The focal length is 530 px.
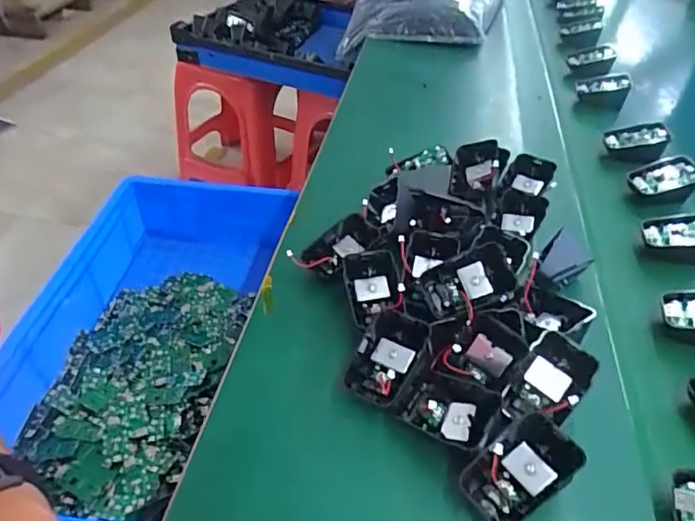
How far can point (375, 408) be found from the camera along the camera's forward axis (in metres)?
0.366

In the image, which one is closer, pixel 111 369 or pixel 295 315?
pixel 295 315

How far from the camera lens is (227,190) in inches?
40.37

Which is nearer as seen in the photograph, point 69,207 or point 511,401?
point 511,401

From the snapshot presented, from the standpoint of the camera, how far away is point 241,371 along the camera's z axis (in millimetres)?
416

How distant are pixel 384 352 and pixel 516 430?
0.107 meters

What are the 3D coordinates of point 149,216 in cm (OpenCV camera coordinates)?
(-41.0, -9.1, 110.3)

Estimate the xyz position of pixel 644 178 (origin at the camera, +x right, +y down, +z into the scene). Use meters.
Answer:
(0.330, -0.091, 0.591)

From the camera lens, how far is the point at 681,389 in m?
0.407

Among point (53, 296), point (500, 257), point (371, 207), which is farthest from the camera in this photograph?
point (53, 296)

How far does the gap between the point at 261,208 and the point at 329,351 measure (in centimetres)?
66.8

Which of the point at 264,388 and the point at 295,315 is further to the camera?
the point at 295,315

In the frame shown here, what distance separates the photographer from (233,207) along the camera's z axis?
105.6 cm

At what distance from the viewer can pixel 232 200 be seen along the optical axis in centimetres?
104.4

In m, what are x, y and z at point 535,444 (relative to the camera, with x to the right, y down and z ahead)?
(0.116, 0.114, 0.328)

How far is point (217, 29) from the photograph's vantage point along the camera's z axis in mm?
1385

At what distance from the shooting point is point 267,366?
416mm

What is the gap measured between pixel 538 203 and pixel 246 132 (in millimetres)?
1236

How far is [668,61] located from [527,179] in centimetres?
163.9

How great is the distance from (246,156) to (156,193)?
66.0cm

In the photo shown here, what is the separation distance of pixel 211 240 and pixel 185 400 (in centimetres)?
43.3

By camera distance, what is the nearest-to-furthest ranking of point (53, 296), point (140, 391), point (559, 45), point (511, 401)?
point (511, 401), point (140, 391), point (53, 296), point (559, 45)

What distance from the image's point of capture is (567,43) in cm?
101.8
